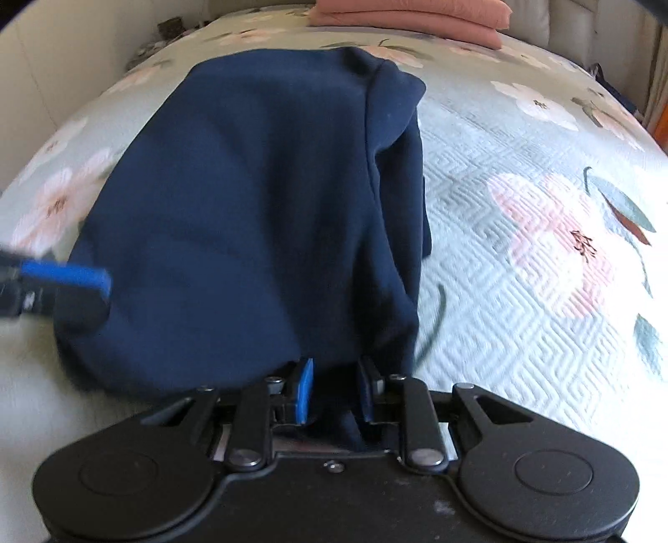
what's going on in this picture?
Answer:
a black gripper with blue-edged fingers is at the edge of a dark navy piece of cloth lying on a bed with a pale floral quilted cover, with folded pink fabric further back.
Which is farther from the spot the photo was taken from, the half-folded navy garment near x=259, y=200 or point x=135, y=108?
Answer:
Point x=135, y=108.
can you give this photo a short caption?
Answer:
gripper holding navy fabric on a bed
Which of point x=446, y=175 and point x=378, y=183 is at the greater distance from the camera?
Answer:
Point x=446, y=175.
